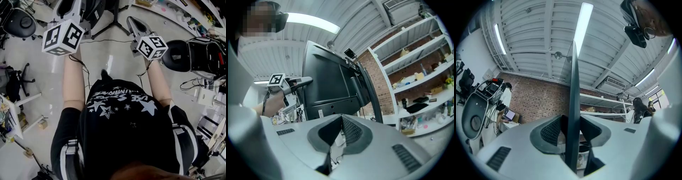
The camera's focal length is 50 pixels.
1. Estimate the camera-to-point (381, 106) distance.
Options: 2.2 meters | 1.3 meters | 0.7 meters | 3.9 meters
1.3 meters
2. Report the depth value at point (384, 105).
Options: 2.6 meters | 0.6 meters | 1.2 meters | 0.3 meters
1.2 meters
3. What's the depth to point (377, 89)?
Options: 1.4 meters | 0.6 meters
1.4 meters
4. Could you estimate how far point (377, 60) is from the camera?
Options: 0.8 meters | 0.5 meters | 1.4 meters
0.8 meters
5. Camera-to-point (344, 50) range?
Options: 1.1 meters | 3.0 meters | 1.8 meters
1.8 meters
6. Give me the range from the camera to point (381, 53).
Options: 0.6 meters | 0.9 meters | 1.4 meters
0.9 meters
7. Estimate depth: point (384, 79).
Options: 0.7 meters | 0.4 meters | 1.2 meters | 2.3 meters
1.2 meters
